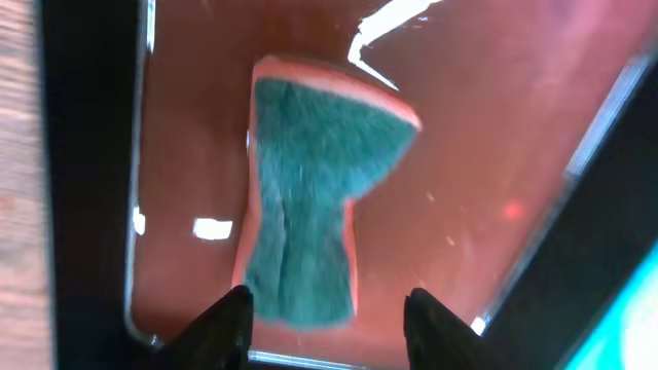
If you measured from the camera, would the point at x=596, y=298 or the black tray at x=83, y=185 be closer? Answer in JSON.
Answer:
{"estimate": "black tray at x=83, y=185"}
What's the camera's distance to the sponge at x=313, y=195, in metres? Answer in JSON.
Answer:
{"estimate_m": 0.106}
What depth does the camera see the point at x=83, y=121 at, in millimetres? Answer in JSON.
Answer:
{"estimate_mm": 94}
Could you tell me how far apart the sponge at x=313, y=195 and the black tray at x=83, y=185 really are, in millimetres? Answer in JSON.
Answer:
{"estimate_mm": 70}
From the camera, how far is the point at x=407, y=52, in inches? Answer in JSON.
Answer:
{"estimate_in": 4.5}
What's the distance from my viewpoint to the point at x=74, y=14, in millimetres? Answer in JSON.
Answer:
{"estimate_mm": 81}
